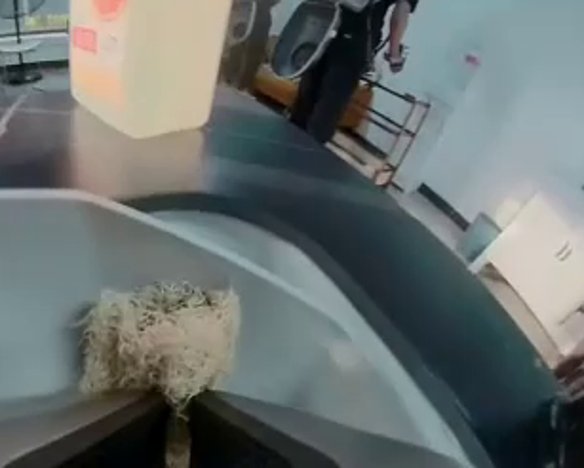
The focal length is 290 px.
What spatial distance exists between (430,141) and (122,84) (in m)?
2.35

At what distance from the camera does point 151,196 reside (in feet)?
0.39

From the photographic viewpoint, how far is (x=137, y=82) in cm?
12.5

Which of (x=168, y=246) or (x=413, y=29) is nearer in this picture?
(x=168, y=246)

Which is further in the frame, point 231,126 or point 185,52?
point 231,126

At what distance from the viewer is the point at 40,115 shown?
0.438 feet

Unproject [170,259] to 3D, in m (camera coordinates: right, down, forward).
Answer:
(-0.048, 0.010, 0.108)

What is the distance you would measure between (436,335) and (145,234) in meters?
0.14

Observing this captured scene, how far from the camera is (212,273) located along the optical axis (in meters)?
0.11

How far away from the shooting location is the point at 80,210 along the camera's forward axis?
0.08 metres

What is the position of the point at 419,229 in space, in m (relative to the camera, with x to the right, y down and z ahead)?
(0.084, -0.003, 0.197)

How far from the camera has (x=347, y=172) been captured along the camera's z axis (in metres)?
0.21

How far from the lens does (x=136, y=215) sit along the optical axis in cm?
9.4

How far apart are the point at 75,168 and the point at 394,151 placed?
2233 millimetres

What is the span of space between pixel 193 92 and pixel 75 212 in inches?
4.38

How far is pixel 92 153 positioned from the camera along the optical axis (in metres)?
0.12

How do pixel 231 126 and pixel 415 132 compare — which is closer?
pixel 231 126

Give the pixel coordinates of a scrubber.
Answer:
(160,335)
